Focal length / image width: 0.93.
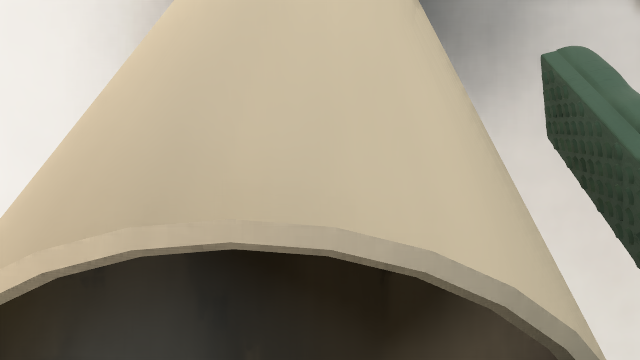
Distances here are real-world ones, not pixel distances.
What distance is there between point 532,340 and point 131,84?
60mm

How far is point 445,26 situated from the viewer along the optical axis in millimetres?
175

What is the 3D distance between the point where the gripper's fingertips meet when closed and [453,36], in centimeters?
6.0

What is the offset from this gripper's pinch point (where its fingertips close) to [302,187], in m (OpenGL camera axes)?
(-0.002, -0.008, 0.102)

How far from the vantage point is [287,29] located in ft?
0.250

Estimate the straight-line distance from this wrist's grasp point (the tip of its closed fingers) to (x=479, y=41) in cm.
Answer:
6.5

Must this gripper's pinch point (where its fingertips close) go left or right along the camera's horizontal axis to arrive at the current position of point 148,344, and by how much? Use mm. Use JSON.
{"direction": "left", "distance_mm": 32}

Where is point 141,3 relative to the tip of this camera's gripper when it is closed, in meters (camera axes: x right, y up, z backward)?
(-0.052, 0.043, -0.026)

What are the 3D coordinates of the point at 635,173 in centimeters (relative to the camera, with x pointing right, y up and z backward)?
(4.9, 0.1, -9.2)

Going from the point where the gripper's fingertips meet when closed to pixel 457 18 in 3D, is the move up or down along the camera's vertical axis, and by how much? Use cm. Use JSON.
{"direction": "up", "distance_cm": 4.0}

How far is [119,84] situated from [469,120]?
0.044 metres

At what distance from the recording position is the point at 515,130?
7.58 inches

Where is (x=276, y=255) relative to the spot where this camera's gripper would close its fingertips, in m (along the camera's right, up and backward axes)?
(-0.012, -0.026, -0.001)

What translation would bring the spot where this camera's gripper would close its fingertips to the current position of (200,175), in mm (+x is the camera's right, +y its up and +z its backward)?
(-10, -7, 100)

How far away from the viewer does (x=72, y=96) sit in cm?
18.7

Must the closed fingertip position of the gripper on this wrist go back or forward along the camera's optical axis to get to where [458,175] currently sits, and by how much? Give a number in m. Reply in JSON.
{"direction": "back", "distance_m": 0.091}

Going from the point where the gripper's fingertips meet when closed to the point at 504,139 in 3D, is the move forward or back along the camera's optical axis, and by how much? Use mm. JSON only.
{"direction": "forward", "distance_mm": 48}

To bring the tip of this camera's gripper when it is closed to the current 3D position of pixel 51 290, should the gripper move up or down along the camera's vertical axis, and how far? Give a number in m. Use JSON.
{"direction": "down", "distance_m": 0.023}

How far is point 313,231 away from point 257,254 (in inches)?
4.21

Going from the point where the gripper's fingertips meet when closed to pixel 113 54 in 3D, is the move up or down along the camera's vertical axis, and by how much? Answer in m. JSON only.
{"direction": "up", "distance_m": 0.030}
